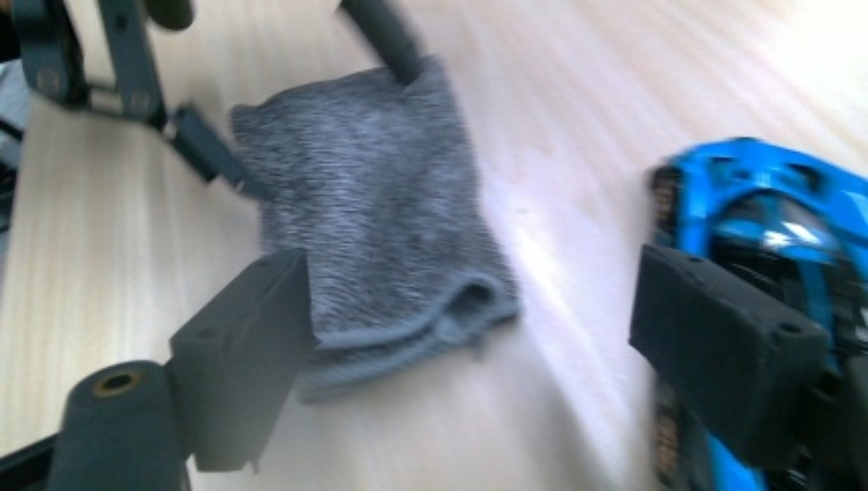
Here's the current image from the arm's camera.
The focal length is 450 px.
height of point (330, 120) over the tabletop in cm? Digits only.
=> 2.9
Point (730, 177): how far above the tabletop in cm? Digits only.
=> 2.1
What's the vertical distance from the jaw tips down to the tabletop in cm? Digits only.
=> 6.3
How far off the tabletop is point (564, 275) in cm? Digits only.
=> 0.0
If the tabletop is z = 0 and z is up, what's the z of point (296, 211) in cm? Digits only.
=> 1.9
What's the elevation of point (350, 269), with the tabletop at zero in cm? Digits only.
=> 1.8
